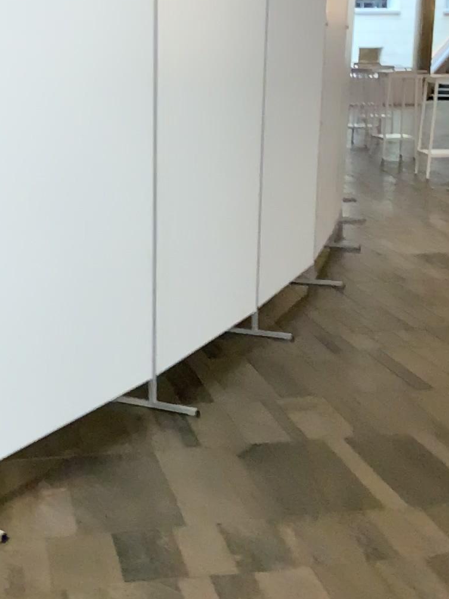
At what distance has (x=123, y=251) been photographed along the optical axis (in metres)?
3.77

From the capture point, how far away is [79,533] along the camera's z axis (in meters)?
3.03

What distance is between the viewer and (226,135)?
179 inches

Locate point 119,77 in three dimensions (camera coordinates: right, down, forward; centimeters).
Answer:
(-40, -84, 357)

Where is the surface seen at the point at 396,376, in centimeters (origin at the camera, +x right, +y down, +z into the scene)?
(80, 36, 455)

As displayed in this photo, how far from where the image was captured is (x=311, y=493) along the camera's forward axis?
337cm

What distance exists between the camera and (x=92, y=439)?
3768 millimetres

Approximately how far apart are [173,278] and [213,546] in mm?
1482

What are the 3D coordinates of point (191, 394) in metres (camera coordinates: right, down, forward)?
(-0.15, 0.42, 4.22)

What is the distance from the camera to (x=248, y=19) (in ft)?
15.4

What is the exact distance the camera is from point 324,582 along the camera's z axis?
2797mm

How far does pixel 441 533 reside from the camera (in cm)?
311

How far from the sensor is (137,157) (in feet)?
12.3
